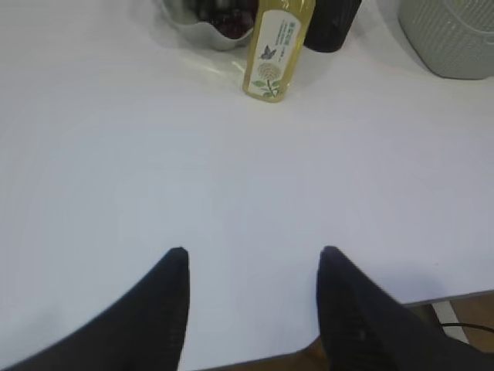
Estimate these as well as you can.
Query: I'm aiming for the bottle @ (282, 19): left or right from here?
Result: Going by the photo, right.
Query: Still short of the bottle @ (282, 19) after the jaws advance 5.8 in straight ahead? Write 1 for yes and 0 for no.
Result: 1
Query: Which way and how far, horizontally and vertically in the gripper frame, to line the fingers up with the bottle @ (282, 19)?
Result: Move the gripper 1.3 in right and 3.1 in up.
